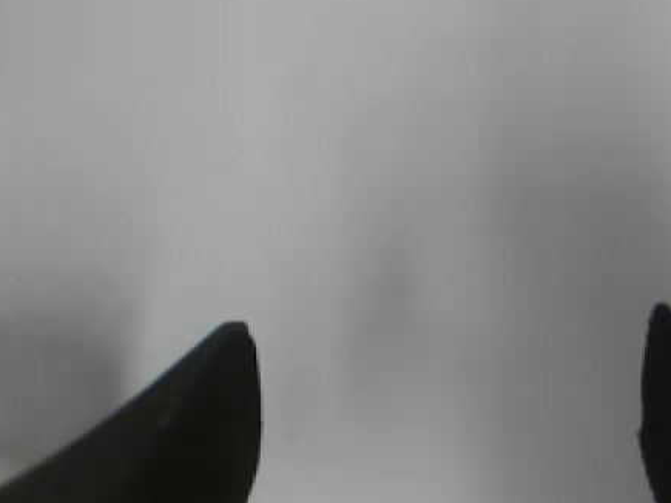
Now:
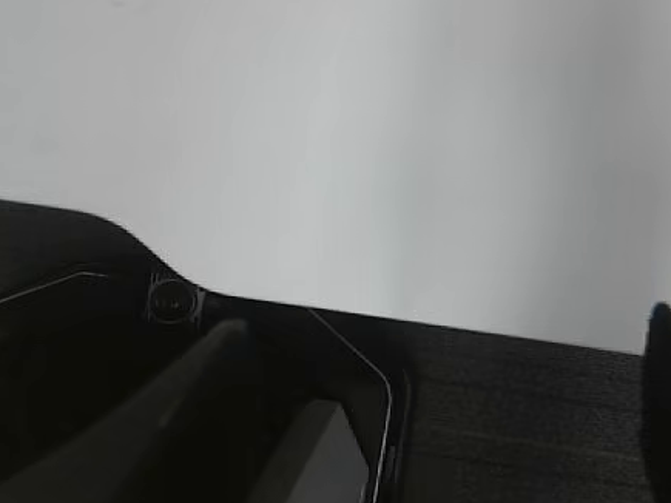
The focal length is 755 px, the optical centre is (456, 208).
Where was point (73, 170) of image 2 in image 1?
out of view
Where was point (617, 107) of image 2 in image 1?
out of view
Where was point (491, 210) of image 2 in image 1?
out of view
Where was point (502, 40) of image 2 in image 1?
out of view
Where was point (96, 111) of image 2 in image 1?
out of view
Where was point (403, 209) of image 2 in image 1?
out of view
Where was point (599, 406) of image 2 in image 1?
out of view
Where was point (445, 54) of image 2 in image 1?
out of view
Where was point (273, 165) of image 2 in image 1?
out of view
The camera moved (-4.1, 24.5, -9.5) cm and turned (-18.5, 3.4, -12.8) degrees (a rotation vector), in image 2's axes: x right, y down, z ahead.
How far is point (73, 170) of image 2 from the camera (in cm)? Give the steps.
Match in image 1: out of view, so can't triangulate
Estimated depth ≈ 30.7 cm
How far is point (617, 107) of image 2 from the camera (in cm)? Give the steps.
Match in image 1: out of view, so can't triangulate
Estimated depth ≈ 31.3 cm
